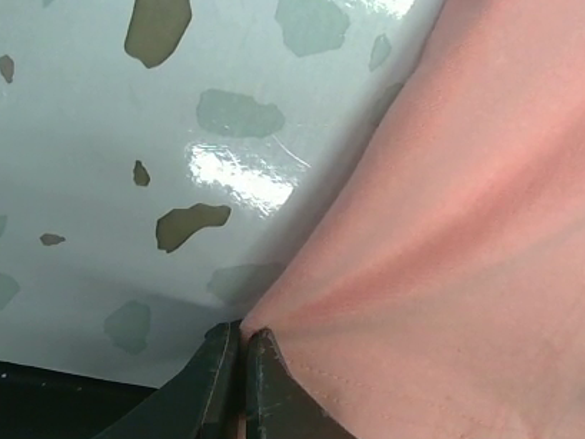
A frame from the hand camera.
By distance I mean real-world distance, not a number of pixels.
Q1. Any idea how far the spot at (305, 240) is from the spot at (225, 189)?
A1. Best guess: 26 mm.

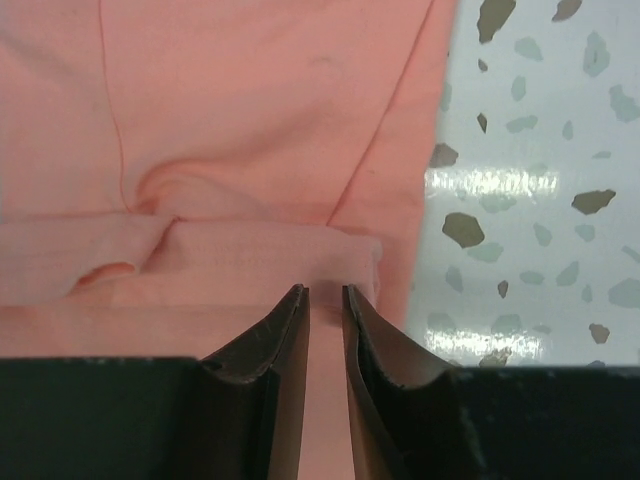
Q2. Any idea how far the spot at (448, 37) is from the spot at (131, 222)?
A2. Best guess: 175 mm.

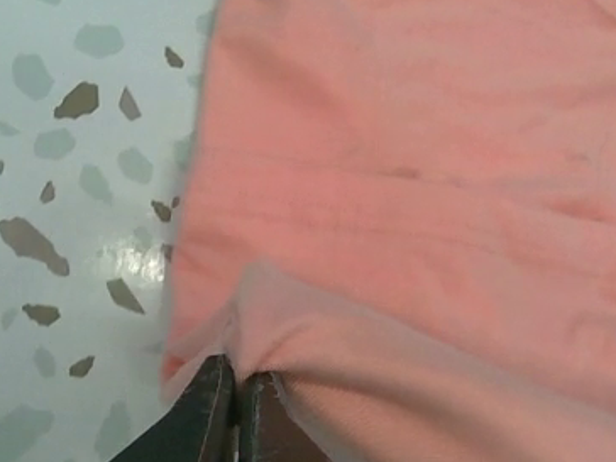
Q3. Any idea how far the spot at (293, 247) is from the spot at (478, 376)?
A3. Best guess: 115 mm.

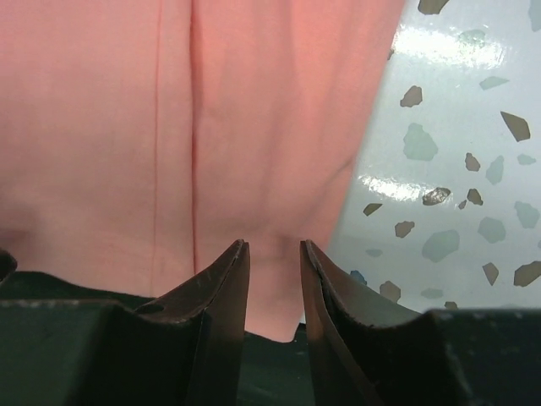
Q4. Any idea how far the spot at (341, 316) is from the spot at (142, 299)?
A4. Best guess: 165 mm.

